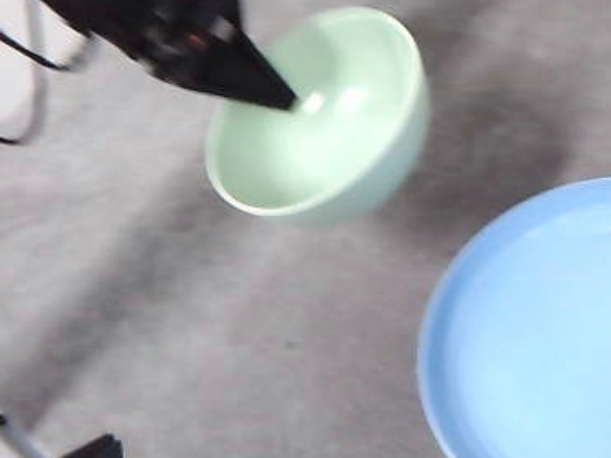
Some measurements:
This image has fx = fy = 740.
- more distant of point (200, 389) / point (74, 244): point (74, 244)
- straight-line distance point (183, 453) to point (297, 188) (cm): 18.6
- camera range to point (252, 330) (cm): 50.9
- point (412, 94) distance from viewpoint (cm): 38.5
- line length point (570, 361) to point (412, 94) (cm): 16.4
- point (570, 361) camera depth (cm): 38.0
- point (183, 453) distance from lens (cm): 48.1
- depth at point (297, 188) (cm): 45.6
